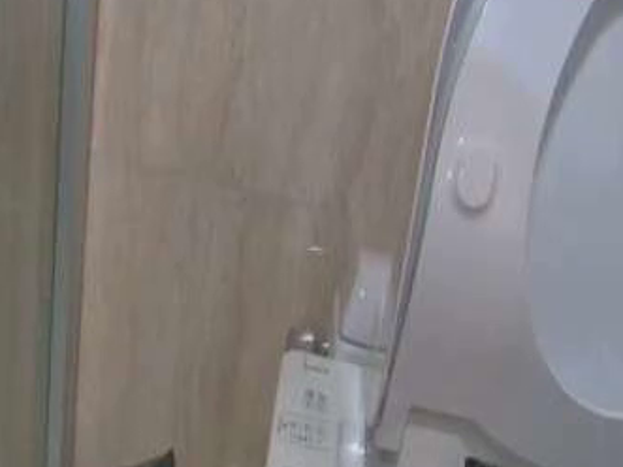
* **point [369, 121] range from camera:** 81.9 centimetres
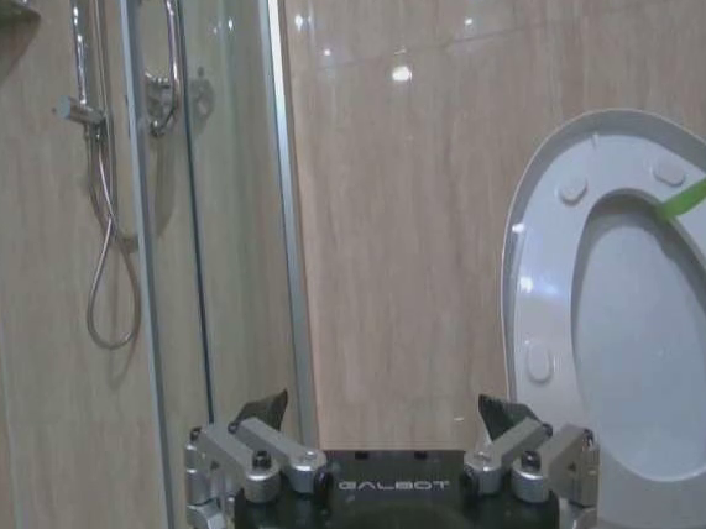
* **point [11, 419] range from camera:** 110.5 centimetres
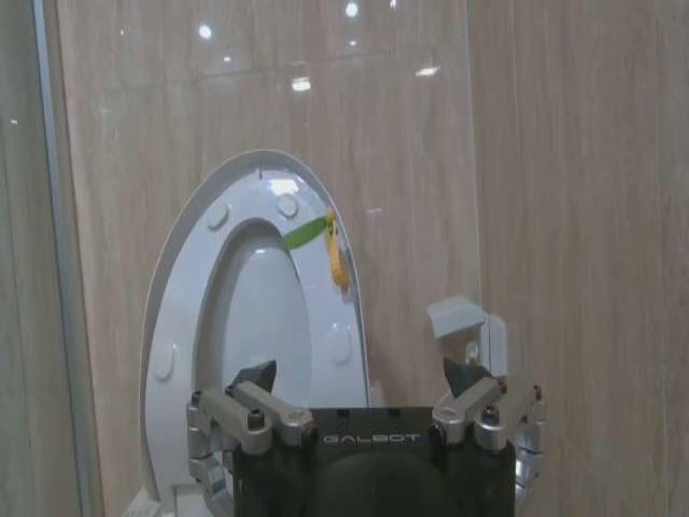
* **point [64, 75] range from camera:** 94.0 centimetres
